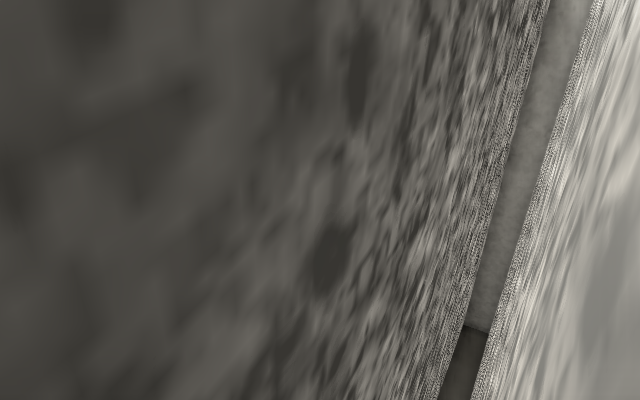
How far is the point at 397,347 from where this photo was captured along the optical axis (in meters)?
0.513

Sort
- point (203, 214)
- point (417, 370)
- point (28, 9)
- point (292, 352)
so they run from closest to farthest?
point (28, 9) → point (203, 214) → point (292, 352) → point (417, 370)

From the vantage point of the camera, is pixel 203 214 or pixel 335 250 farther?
pixel 335 250

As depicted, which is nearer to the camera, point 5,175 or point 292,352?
point 5,175

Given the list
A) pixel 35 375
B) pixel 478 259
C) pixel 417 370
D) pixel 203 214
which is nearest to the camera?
pixel 35 375

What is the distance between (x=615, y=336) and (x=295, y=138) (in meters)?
0.107

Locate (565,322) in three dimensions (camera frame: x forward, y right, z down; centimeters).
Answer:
(18.0, 8.9, 4.5)

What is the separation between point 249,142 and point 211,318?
0.178 ft

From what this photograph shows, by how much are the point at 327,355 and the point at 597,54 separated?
37.5 centimetres

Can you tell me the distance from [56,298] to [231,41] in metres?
0.070

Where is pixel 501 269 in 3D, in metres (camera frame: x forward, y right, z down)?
(1.753, 0.643, 0.246)

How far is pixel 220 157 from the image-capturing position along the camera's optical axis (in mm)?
130

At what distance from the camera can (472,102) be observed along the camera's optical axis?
52.2cm

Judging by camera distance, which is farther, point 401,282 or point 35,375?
point 401,282

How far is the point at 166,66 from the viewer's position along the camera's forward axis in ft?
0.340

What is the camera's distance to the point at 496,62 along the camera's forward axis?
61.6 centimetres

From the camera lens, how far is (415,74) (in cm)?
28.5

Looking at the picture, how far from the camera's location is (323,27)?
6.45 inches

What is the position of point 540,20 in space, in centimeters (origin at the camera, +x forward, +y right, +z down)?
(116.8, 52.1, -42.4)

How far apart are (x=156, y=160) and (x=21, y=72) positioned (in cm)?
3.6

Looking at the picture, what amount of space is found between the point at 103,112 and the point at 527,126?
61.18 inches

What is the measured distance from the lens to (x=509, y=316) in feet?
2.078

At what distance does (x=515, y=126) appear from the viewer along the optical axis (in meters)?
1.452
